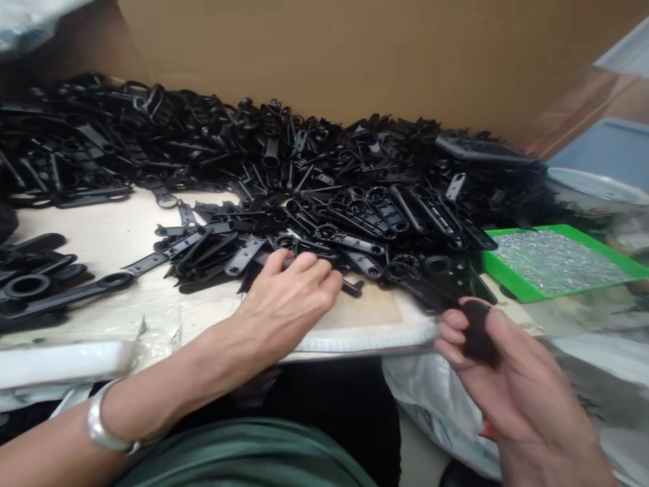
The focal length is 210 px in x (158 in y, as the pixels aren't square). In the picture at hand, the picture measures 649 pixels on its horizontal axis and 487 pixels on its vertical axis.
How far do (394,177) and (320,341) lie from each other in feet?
1.20

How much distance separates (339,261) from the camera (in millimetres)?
287

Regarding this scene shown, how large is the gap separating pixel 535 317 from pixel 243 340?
1.227ft

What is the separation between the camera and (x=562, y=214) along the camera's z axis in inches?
18.88

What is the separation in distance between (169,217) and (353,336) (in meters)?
0.36

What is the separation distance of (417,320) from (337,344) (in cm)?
10.8

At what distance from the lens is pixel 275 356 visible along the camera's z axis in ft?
0.49

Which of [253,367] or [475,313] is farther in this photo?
[475,313]

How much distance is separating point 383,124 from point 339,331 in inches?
23.72

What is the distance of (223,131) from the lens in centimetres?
34.9

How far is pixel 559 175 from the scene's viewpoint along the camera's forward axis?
0.51 m

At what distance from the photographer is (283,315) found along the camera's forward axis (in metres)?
0.16

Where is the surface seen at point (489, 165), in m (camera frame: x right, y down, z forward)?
(0.342, -0.215, 0.470)

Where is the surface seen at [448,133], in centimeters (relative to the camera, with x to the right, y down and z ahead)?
(28.9, -34.2, 51.9)

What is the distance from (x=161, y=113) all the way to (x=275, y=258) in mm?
397

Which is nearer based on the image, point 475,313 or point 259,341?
point 259,341

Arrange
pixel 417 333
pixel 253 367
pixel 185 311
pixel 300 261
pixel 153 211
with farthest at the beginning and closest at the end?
1. pixel 153 211
2. pixel 417 333
3. pixel 185 311
4. pixel 300 261
5. pixel 253 367

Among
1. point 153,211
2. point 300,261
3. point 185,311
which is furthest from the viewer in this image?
point 153,211

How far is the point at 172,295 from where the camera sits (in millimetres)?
236

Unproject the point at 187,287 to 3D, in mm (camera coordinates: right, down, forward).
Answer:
(-158, 68, 229)

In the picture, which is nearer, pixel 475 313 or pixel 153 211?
pixel 475 313

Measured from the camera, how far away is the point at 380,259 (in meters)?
0.29

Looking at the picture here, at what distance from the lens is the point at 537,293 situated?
1.036 feet
